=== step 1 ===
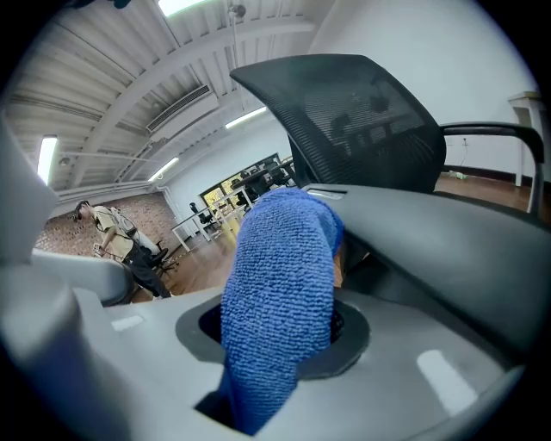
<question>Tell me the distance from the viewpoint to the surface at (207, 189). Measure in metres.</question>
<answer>4.50</answer>
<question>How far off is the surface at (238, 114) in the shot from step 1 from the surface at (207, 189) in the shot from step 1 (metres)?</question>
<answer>2.80</answer>
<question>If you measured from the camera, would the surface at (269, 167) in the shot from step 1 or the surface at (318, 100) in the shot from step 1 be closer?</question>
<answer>surface at (318, 100) in the shot from step 1</answer>
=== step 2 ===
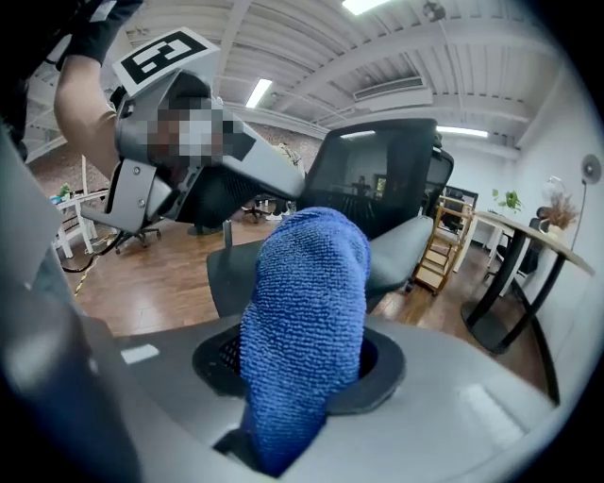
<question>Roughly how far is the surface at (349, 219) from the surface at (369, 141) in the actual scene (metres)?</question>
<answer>0.30</answer>
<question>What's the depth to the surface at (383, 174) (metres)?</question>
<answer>0.38</answer>
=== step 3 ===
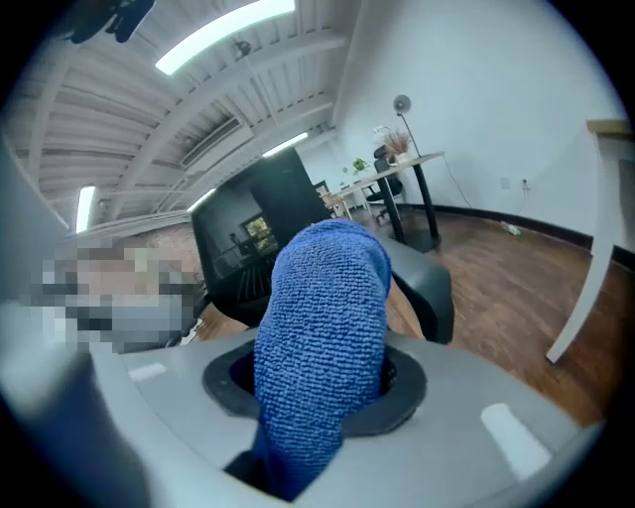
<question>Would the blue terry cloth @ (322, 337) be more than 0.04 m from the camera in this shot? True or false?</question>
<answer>true</answer>
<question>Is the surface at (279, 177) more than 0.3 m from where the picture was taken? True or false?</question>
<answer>true</answer>
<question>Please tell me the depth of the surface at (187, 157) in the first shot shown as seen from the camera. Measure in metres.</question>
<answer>3.61</answer>
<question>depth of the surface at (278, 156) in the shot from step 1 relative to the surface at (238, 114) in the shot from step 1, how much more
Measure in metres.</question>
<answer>1.19</answer>
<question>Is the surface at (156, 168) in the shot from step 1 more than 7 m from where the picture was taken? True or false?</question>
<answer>false</answer>
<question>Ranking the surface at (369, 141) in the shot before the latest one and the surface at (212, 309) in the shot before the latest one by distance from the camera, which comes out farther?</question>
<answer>surface at (212, 309) in the shot before the latest one</answer>
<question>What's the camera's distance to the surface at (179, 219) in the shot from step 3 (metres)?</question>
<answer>3.79</answer>
